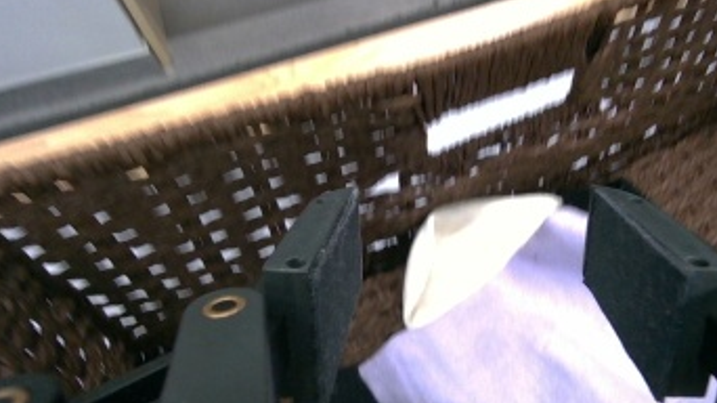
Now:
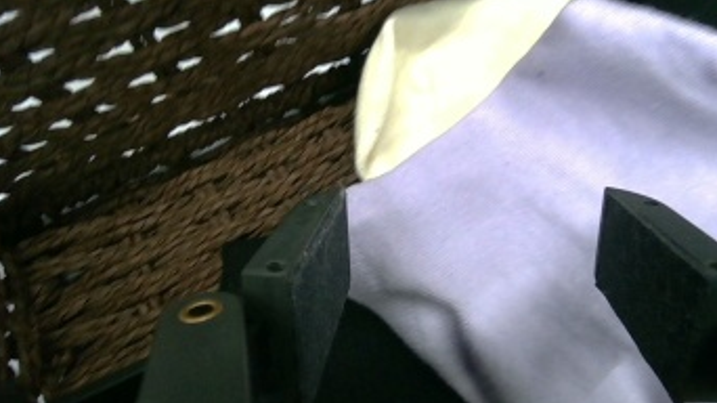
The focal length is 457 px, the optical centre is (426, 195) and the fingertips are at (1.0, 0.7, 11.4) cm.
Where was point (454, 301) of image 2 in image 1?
out of view
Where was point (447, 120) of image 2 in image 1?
[471, 287]
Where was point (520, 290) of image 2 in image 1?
out of view
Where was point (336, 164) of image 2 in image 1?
[385, 316]
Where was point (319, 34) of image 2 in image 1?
[385, 225]
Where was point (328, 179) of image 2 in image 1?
[379, 326]
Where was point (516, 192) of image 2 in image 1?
[520, 339]
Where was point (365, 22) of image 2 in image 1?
[415, 216]
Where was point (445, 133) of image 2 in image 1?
[469, 296]
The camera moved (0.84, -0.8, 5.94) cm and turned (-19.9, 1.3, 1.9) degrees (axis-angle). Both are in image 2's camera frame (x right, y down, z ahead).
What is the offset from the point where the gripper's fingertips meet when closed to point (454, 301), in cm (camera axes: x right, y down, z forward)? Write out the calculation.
Same point in image 1: out of view, so can't triangulate
Depth ≈ 12.0 cm
Right of the camera = (x - centre x) · depth / focal length = (454 - 426) · 12.0 / 457 = 0.7 cm
Down from the camera = (y - centre y) · depth / focal length = (301 - 195) · 12.0 / 457 = 2.8 cm
Offset = (right, down, depth) - fingertips = (0.7, 2.8, 12.0) - (1.0, 0.7, 11.4) = (-0.3, 2.1, 0.6) cm
Is that point where the fingertips would close? no
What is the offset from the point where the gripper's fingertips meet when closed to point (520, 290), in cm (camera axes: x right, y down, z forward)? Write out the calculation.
Same point in image 1: out of view, so can't triangulate
Depth ≈ 12.0 cm
Right of the camera = (x - centre x) · depth / focal length = (520 - 426) · 12.0 / 457 = 2.5 cm
Down from the camera = (y - centre y) · depth / focal length = (290 - 195) · 12.0 / 457 = 2.5 cm
Offset = (right, down, depth) - fingertips = (2.5, 2.5, 12.0) - (1.0, 0.7, 11.4) = (1.5, 1.8, 0.6) cm
Is that point where the fingertips would close? no
